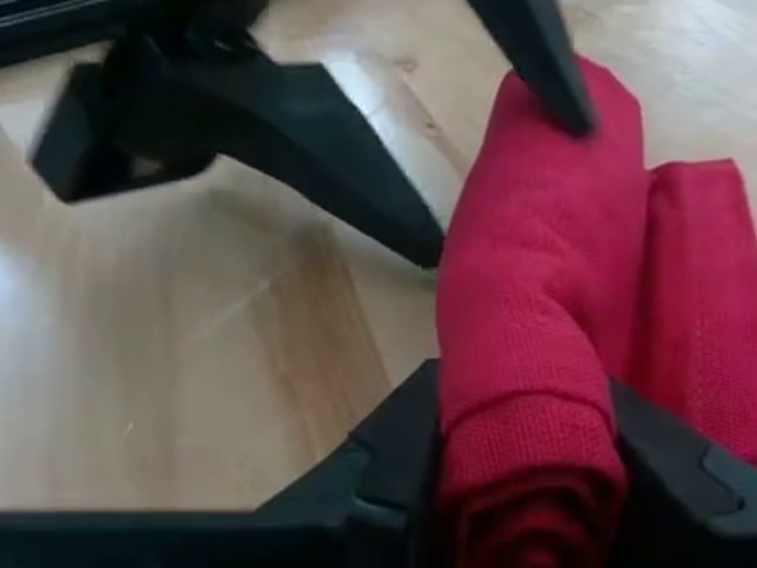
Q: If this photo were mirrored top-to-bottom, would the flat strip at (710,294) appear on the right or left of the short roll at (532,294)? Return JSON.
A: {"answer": "right"}
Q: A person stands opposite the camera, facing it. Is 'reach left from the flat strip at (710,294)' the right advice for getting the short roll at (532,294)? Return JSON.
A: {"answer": "no"}
